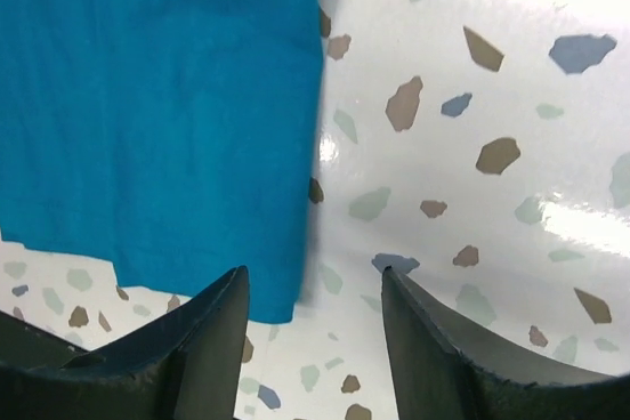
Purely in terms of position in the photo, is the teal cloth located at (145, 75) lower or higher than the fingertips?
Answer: higher
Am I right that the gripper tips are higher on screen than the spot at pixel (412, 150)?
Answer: no
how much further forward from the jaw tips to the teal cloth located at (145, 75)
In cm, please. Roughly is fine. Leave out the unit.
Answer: 9
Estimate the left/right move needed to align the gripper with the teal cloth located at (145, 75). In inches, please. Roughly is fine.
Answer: left 3
